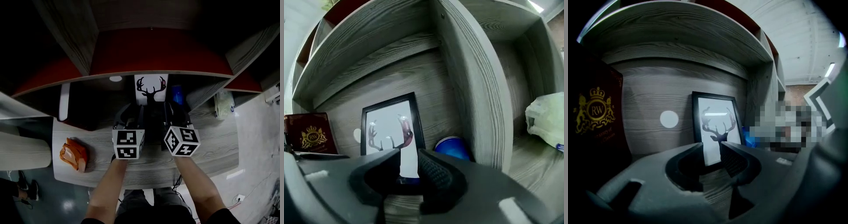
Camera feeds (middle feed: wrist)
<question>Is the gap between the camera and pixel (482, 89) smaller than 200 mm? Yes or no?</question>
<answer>Yes</answer>
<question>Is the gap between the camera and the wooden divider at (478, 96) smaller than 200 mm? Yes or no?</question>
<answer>Yes</answer>
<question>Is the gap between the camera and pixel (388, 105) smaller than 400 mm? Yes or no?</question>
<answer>Yes</answer>
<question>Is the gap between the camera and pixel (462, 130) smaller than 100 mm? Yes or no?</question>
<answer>No</answer>
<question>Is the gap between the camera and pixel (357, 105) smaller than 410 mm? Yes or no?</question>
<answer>Yes</answer>
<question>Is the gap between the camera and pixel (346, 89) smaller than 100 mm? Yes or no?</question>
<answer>No</answer>
